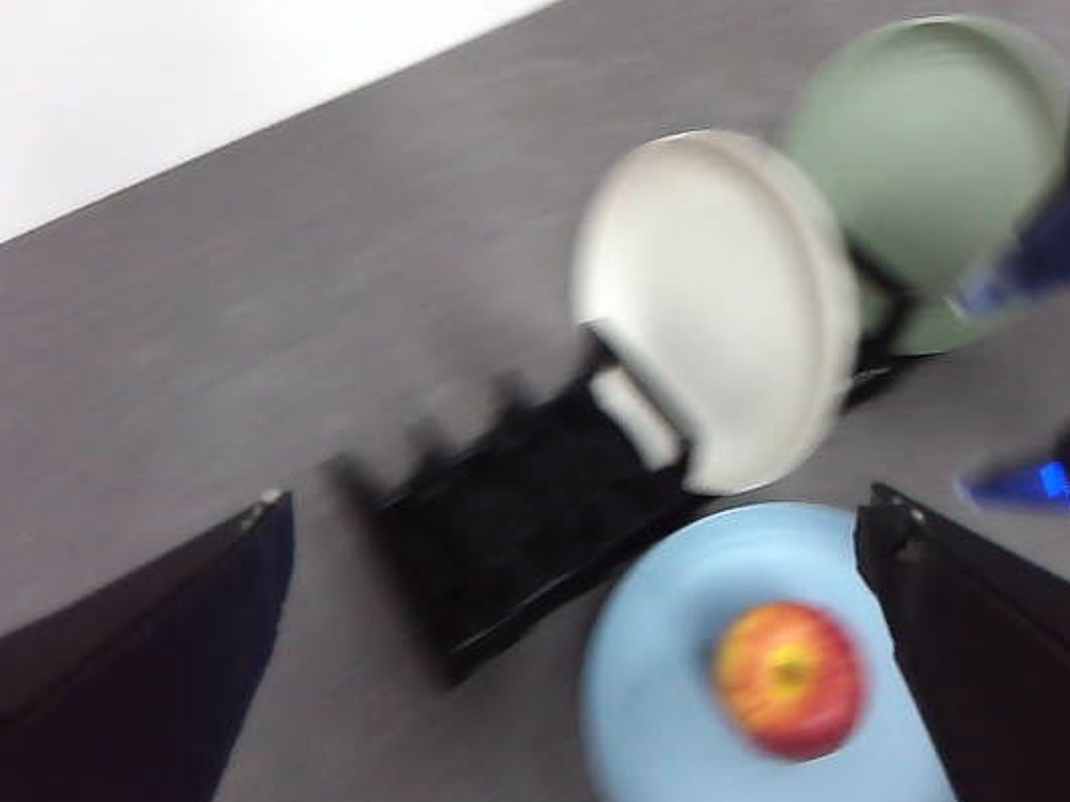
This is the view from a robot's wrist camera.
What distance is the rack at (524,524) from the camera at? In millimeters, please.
~540 mm.
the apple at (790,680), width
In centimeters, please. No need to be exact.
~7 cm.
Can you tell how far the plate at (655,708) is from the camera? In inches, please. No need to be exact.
~19 in.
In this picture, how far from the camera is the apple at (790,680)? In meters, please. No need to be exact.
~0.43 m.
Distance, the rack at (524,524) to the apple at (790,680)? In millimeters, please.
~178 mm.
